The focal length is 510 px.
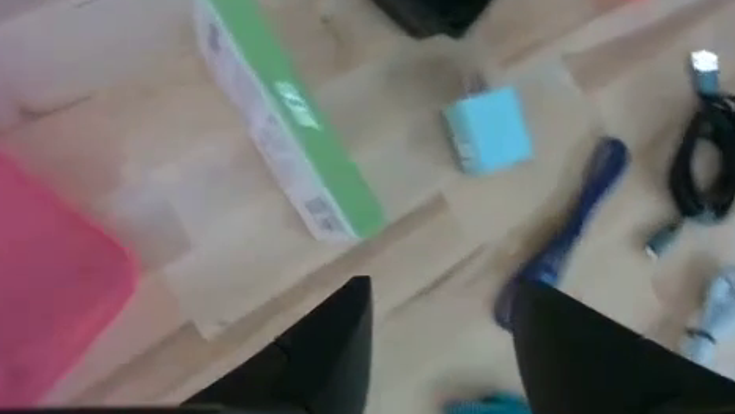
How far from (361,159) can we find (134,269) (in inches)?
5.04

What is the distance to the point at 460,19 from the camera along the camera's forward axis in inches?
10.33

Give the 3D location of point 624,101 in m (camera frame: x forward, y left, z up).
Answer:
(0.350, -0.181, 0.075)

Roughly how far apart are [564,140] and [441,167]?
3.66 inches

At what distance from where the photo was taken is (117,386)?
248mm

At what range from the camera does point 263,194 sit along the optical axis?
0.898ft

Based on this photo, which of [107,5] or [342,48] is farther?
[342,48]

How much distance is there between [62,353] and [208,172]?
0.348ft

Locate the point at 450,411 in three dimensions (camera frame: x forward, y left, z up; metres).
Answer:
(0.296, -0.049, -0.120)

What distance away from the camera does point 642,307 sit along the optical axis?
1.130 feet

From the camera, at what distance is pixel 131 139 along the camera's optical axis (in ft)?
0.840

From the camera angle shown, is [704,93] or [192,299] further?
[704,93]

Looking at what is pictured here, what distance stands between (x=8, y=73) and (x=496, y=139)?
0.791 ft

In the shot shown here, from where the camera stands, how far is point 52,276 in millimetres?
243

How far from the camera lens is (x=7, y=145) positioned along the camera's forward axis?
0.240 m

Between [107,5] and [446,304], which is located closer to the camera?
[107,5]

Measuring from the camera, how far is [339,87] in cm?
28.9

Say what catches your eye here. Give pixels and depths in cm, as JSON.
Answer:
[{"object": "cube", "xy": [485, 134], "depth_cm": 28.8}, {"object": "green stick", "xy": [288, 123], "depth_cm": 19.5}]
